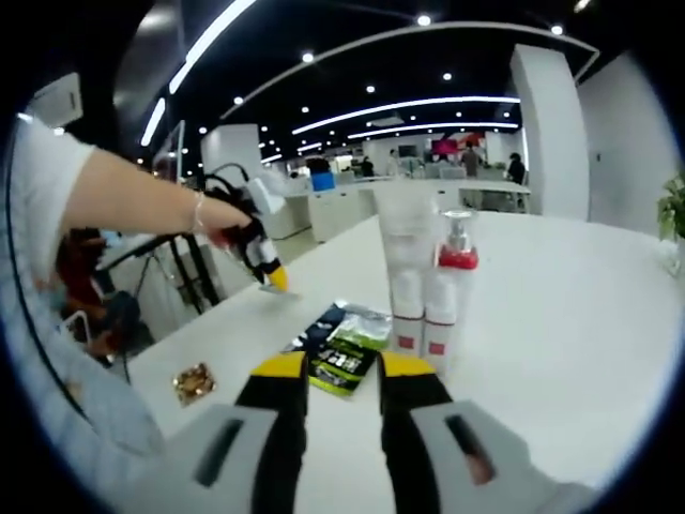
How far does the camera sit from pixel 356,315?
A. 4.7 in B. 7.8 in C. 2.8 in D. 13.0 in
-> D.
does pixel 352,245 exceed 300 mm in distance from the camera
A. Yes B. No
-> A.
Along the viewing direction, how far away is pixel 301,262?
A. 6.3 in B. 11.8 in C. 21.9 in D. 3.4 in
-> C.
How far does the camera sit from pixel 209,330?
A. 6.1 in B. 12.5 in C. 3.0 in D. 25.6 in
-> B.
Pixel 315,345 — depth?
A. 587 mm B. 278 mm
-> B.
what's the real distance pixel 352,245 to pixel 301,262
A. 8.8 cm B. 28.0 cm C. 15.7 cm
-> C.
